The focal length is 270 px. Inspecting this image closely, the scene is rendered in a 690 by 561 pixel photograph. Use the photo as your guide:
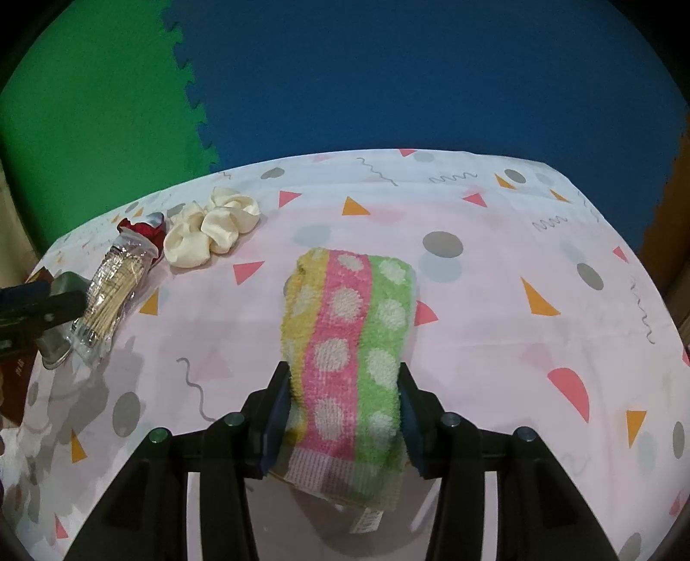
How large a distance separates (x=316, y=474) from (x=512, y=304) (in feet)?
0.479

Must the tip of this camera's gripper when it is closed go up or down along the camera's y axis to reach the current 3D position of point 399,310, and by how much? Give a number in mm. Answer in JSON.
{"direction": "up", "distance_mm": 31}

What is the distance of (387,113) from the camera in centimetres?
28.3

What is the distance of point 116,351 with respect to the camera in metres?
0.148

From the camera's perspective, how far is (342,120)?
29.6 centimetres

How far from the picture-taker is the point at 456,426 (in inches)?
2.73

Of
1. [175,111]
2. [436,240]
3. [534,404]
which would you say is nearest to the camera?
[534,404]

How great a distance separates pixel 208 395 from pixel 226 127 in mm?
365

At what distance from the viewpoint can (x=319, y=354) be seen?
0.103 meters

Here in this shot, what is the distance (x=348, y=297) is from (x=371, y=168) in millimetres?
223

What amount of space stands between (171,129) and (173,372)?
38.8cm

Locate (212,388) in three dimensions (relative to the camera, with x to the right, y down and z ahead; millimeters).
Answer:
(-71, 50, 128)

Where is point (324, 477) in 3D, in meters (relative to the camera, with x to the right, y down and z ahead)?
(-0.005, 0.062, 0.076)

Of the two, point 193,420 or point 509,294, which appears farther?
point 509,294

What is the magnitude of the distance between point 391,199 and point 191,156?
0.335 meters

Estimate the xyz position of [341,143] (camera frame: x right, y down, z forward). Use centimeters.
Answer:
(0.1, -21.3, 31.9)

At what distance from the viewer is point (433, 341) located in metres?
0.134

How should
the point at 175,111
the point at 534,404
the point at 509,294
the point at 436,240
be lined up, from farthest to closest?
the point at 175,111 → the point at 436,240 → the point at 509,294 → the point at 534,404

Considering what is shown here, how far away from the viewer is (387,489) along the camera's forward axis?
0.243 feet

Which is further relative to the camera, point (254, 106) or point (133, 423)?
point (254, 106)

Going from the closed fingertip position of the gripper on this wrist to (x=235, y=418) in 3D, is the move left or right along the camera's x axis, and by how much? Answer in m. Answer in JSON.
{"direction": "left", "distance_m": 0.035}

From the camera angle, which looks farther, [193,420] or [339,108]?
[339,108]

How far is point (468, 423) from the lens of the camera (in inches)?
2.73

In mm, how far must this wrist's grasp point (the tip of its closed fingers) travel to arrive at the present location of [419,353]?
41

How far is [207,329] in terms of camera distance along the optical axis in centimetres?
15.5

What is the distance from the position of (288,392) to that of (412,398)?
0.047m

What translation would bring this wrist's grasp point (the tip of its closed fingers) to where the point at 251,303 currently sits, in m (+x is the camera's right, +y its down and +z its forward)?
(-0.059, -0.033, 0.036)
